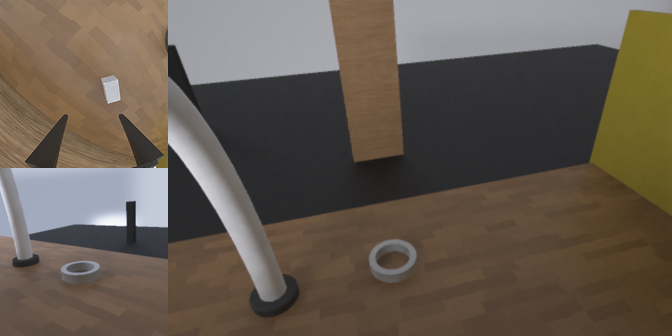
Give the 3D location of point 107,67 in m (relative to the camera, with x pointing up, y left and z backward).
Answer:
(0.034, -0.049, -0.182)

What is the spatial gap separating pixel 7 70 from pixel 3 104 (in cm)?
12.2

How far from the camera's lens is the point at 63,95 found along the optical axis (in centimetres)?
20.8

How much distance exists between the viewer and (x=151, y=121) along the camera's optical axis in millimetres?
245

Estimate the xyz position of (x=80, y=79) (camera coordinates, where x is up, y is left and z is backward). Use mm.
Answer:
(11, 8, -193)

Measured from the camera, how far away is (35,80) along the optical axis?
196mm

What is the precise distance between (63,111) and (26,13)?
26.2 cm

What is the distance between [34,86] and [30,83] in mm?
14

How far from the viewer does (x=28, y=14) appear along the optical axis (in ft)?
0.45

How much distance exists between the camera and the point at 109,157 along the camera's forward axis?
36.7 cm

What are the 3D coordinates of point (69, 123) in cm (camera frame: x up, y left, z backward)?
(-11.3, 4.1, -24.2)

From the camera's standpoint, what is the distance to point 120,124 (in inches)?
9.57

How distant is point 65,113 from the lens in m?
0.23

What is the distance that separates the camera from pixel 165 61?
0.555 ft

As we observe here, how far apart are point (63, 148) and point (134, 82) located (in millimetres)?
317

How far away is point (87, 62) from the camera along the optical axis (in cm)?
17.9

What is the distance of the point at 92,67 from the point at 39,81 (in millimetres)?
125

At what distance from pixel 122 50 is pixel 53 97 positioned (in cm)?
19.0
